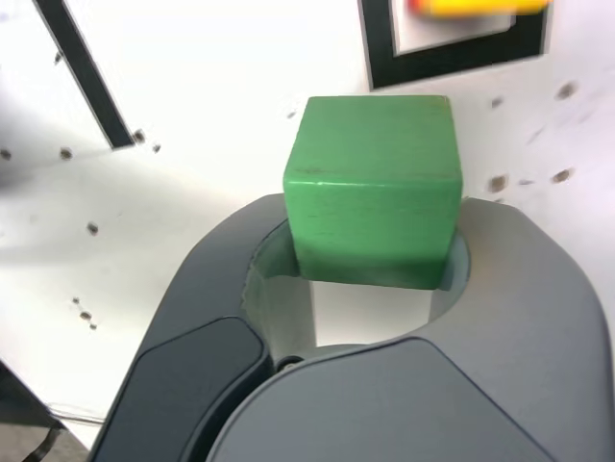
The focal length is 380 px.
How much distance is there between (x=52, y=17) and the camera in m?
0.229

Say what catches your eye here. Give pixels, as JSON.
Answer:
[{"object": "green cube", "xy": [374, 188]}]

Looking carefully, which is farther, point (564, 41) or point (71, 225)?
point (71, 225)

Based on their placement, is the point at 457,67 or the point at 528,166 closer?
the point at 457,67

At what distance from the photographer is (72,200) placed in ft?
0.995

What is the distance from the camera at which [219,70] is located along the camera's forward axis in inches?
9.24

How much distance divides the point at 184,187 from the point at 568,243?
0.288 metres

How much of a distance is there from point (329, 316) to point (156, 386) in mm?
284

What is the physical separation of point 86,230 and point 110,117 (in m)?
0.111

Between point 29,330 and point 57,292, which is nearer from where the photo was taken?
point 57,292

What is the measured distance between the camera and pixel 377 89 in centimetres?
23.1

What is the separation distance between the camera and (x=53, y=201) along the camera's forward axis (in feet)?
1.005

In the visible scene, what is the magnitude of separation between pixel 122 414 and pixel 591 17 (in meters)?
0.269

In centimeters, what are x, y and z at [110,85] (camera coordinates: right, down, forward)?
(-12.9, -9.7, 24.8)

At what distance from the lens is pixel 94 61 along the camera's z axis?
0.788ft

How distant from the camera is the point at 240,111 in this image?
24.7cm

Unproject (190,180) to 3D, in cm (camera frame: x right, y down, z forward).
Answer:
(-8.5, -3.8, 28.0)

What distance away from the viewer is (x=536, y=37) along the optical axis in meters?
0.205
